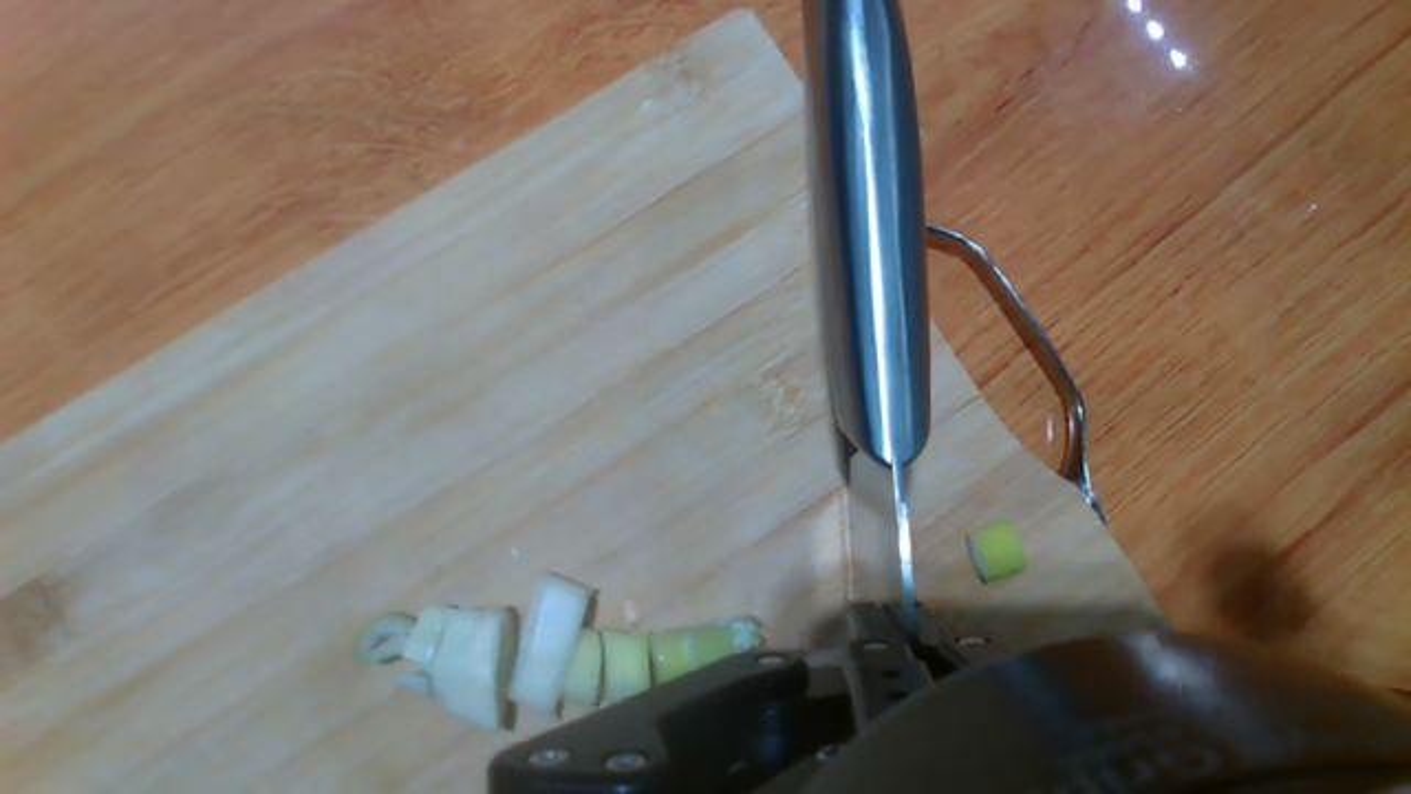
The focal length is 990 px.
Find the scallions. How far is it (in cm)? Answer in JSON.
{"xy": [561, 658], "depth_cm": 25.5}
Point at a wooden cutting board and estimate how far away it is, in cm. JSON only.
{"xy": [331, 420], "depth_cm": 27.1}
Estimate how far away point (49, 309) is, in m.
0.29
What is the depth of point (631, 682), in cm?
25.8
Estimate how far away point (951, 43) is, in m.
0.31
